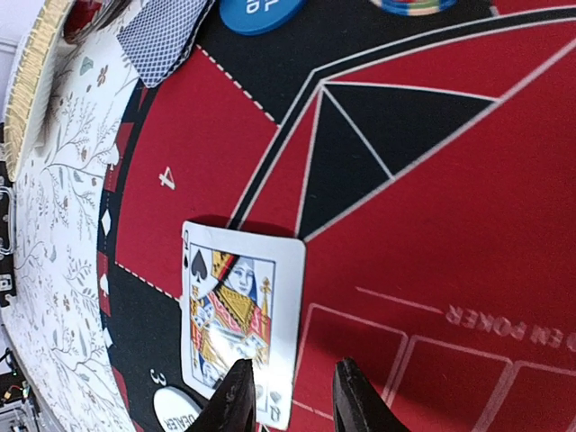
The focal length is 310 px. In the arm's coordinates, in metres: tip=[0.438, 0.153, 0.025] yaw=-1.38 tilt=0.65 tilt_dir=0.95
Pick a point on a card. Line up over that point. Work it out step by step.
Card: pixel (243, 278)
Spot straight below the gripper: (308, 356)
Offset right in the picture ≈ -0.026 m
Offset up in the picture ≈ 0.028 m
Picture right, in the arm's axes = (cos(yaw), sin(yaw)) = (cos(-1.38), sin(-1.38)) = (0.190, -0.982)
Picture up, in the arm's axes = (-sin(yaw), cos(yaw)) = (0.982, 0.190)
Move = offset right × picture right + offset up × picture up = -0.026 × (0.190, -0.982) + 0.028 × (0.982, 0.190) = (0.023, 0.031) m
Target = tip + move = (0.438, 0.153) + (0.023, 0.031) = (0.461, 0.184) m
Distance to move = √(0.023² + 0.031²) = 0.039 m
Lined up before moving (within 0.02 m)? 0.039 ≥ 0.02, so no
